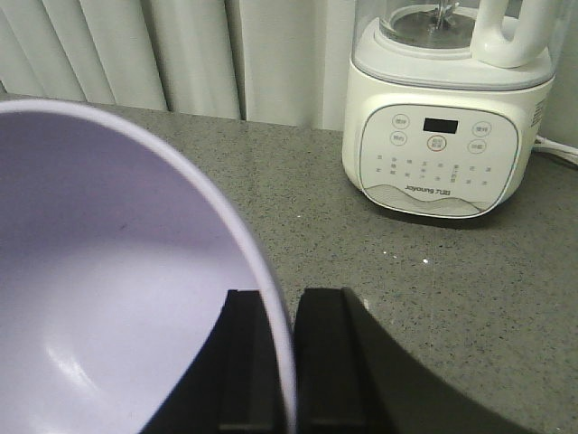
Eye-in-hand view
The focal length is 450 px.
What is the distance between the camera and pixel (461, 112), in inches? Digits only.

16.2

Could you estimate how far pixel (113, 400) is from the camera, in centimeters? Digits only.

15.1

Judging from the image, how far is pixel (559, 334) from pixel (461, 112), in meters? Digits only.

0.214

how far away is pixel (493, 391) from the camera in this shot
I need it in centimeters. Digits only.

36.0

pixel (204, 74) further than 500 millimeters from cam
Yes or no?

yes

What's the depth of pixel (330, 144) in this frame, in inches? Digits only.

25.6

